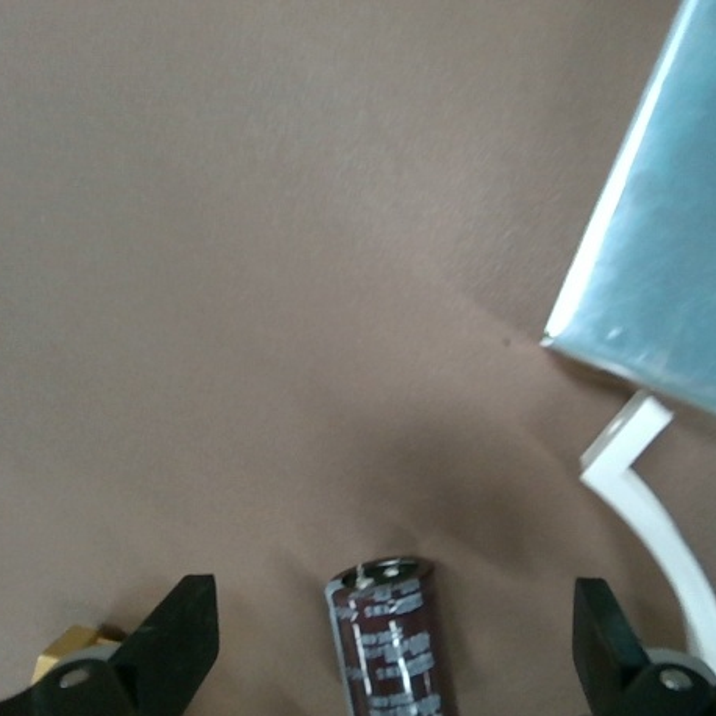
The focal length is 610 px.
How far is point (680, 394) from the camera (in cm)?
13.2
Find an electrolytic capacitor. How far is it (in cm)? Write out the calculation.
Position in the image: (391, 652)
Edges: (339, 665), (439, 649)
Span in the image = √((439 − 339)² + (665 − 649)²) = 101 px
Actual span ≈ 2.8 cm
Distance from the camera = focal length × actual span / span in the image = 610 × 2.8 / 101 = 16.9 cm
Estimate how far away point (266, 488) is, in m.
0.186
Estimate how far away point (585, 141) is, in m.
0.166
